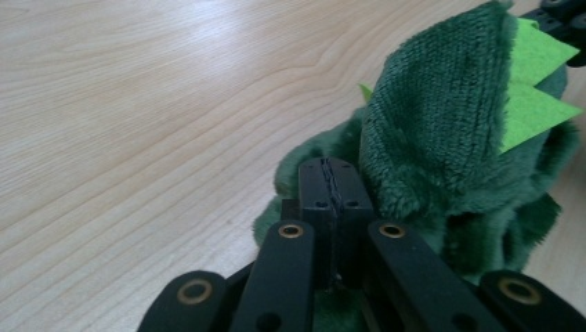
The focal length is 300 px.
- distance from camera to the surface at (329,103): 0.214 m
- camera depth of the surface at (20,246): 0.139 m
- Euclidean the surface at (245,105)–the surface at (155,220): 0.092 m
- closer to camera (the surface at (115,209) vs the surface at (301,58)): the surface at (115,209)
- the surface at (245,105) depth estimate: 0.201 m
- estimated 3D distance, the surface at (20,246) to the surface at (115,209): 0.042 m
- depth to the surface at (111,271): 0.140 m
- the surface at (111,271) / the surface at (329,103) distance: 0.164 m
